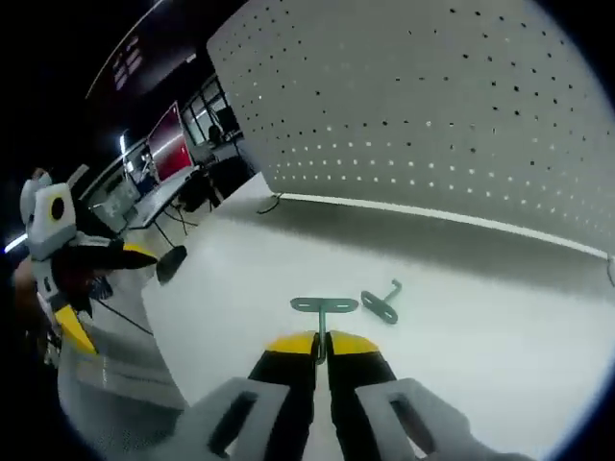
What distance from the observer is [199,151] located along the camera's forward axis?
11.187ft

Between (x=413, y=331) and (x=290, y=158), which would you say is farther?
(x=290, y=158)

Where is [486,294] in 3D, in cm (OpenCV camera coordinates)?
(17.0, 6.0, 14.8)

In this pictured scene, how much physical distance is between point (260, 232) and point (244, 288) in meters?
0.117

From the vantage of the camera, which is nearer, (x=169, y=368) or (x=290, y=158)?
(x=169, y=368)

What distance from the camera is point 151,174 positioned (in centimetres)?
321.0

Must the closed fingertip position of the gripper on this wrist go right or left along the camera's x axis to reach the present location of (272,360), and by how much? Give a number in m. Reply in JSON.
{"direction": "left", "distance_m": 0.030}

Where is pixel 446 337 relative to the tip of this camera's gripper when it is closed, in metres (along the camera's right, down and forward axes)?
(0.102, 0.036, 0.011)

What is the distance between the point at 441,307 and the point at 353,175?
0.209m

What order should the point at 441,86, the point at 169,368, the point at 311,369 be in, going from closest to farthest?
the point at 311,369
the point at 441,86
the point at 169,368

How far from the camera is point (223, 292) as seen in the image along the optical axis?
0.878 ft

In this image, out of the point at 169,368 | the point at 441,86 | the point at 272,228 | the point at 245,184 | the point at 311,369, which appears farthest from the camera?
the point at 245,184

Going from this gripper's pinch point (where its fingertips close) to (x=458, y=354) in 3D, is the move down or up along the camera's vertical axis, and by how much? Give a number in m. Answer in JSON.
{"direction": "down", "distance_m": 0.048}

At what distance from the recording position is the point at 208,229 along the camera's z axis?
441mm

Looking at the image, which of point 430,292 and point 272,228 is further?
point 272,228

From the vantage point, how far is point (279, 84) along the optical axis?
0.222 m

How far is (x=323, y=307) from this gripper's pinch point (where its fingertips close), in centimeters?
1.2

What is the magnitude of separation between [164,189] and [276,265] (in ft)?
2.056

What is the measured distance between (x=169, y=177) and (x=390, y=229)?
0.794 metres

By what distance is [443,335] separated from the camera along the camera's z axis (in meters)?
0.141

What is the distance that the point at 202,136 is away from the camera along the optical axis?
14.648ft

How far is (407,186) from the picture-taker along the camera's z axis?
244 millimetres

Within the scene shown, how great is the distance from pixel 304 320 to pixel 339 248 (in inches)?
4.13

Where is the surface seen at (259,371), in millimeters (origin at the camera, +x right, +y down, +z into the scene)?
(-23, 51, 62)

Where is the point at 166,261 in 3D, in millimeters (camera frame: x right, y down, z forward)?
(-335, 57, 350)

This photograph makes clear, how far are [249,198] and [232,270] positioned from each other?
0.779 feet

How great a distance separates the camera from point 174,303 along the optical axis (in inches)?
11.02
